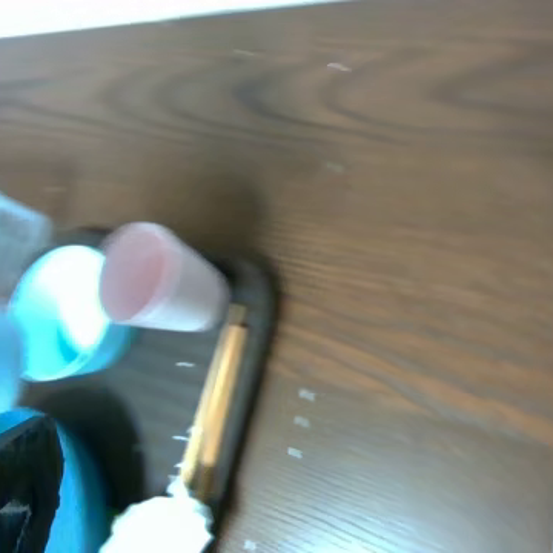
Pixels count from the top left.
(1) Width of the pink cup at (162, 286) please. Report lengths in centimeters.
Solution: 9.5
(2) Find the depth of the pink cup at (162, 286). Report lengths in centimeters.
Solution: 36.3
